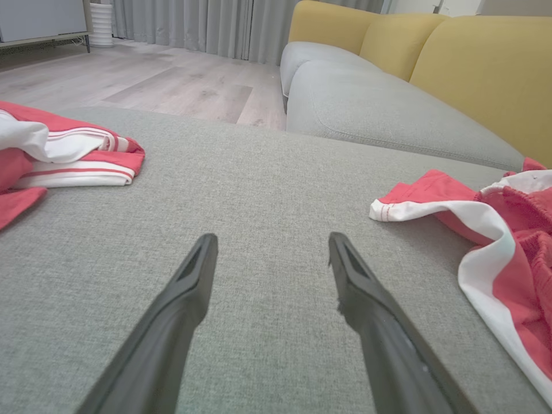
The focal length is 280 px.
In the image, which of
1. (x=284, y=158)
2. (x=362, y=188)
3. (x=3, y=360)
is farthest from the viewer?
(x=284, y=158)

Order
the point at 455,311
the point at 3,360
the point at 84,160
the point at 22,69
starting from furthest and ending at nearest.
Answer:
the point at 22,69 → the point at 84,160 → the point at 455,311 → the point at 3,360

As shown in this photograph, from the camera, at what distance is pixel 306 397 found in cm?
13.0

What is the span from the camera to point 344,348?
0.150m

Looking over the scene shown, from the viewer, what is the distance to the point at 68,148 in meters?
0.230

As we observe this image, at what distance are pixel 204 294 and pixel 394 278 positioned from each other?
0.152 meters

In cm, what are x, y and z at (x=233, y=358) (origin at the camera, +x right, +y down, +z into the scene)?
(-2.2, 7.7, 13.8)

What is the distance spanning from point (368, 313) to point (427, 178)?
26.3cm

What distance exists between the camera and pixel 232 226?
0.690ft

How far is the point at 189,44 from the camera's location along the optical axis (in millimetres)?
3299

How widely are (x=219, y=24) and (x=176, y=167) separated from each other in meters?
3.576

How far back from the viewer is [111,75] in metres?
1.915

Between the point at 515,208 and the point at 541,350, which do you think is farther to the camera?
the point at 515,208

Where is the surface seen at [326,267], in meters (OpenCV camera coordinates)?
(0.035, 0.041, 0.192)

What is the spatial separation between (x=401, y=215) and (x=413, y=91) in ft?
3.209

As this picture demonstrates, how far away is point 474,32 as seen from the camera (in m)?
1.065

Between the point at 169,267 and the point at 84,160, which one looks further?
the point at 84,160

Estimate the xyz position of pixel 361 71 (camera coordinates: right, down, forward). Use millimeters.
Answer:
(360, -571, 1207)

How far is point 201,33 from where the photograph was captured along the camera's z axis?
323.5cm

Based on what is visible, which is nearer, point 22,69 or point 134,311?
point 134,311

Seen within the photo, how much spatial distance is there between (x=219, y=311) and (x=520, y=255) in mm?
193

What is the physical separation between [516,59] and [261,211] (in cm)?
105.2

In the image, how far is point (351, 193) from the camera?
272 millimetres
